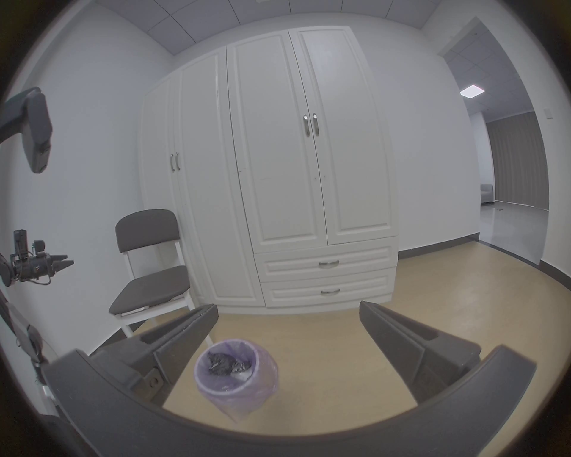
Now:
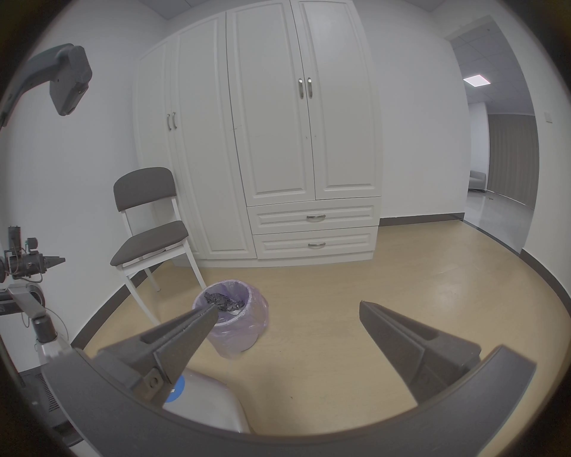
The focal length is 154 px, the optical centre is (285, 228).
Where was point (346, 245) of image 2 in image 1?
[362, 289]
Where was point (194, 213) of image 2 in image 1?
[198, 257]
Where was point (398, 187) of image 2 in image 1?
[411, 218]
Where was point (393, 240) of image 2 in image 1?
[411, 275]
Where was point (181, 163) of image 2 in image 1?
[185, 205]
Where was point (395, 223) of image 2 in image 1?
[412, 254]
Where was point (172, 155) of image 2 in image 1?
[175, 197]
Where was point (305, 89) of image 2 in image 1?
[311, 126]
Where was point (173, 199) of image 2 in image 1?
[177, 243]
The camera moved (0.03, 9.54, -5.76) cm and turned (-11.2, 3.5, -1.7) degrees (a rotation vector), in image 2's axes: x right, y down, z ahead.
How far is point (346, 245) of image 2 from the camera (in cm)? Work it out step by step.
Same point in image 1: (362, 289)
Lens distortion: too large to triangulate
Estimated depth ≈ 94.0 cm
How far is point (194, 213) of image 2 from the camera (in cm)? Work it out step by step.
Same point in image 1: (198, 257)
Lens distortion: too large to triangulate
Estimated depth ≈ 93.1 cm
